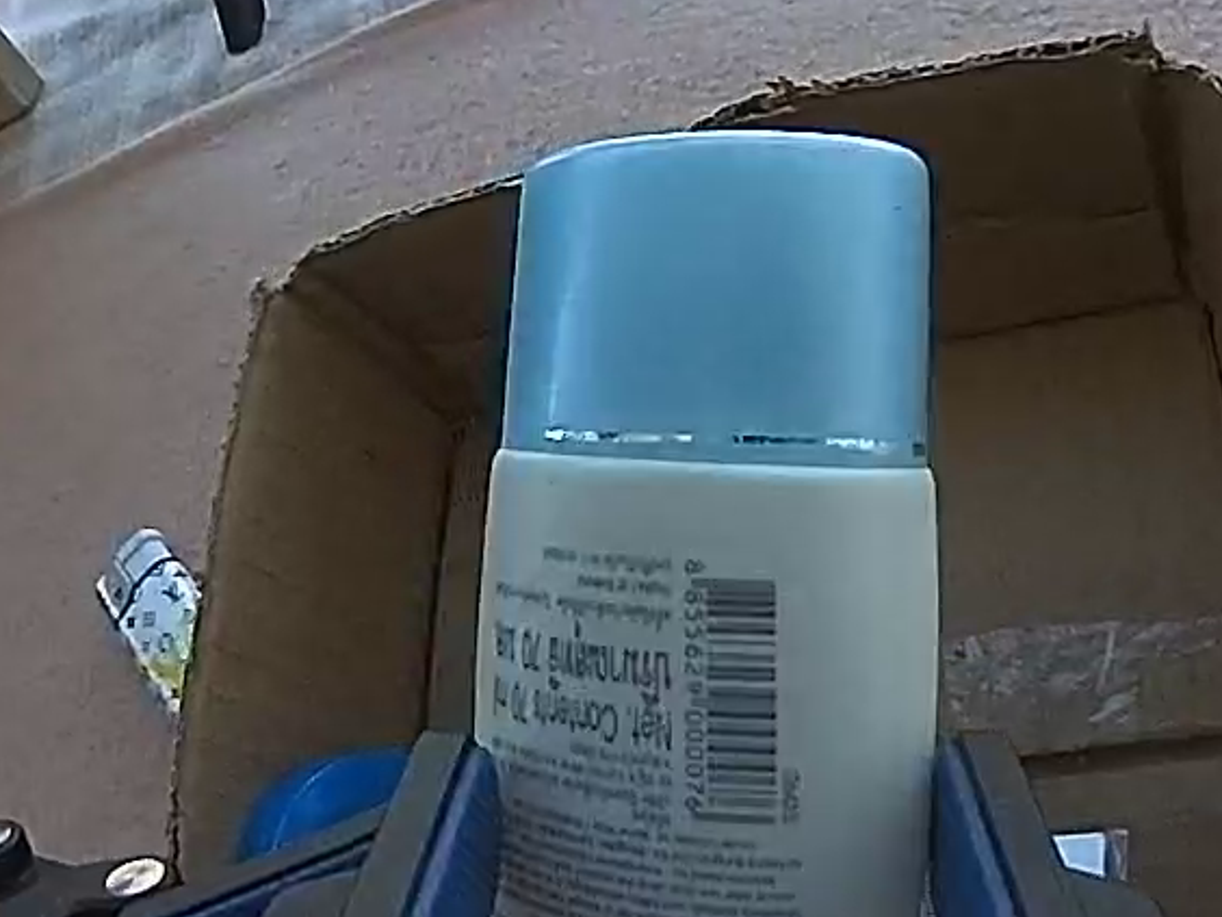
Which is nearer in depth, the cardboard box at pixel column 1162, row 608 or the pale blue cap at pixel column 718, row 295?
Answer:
The pale blue cap.
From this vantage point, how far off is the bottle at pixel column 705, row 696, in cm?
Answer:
11.5 cm.
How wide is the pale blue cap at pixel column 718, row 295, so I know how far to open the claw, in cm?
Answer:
4.0 cm.
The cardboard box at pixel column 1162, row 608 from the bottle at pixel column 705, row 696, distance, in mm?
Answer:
119 mm.
